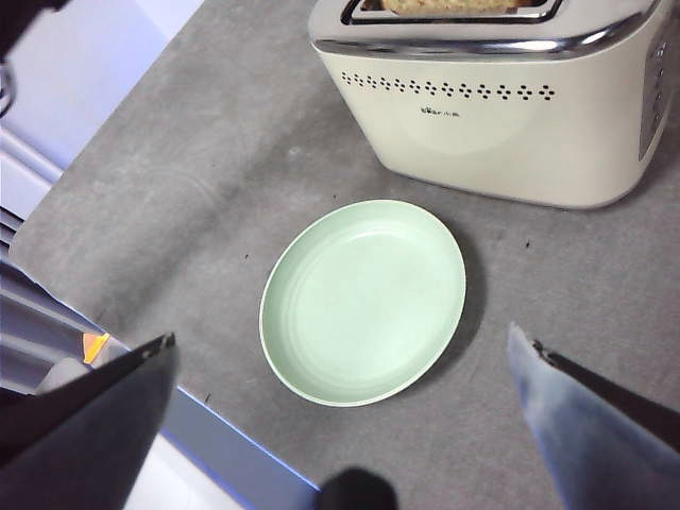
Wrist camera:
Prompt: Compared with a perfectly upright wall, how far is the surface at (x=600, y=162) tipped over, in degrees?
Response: 1 degree

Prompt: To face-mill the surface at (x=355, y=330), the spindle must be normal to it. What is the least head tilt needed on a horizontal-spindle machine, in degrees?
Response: 88 degrees

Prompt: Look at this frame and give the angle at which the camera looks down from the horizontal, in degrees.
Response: 50 degrees

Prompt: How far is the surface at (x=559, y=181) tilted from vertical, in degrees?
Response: 1 degree

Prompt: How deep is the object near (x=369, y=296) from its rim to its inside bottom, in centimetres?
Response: 2 centimeters

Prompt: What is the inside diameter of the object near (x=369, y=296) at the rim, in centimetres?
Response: 19 centimeters

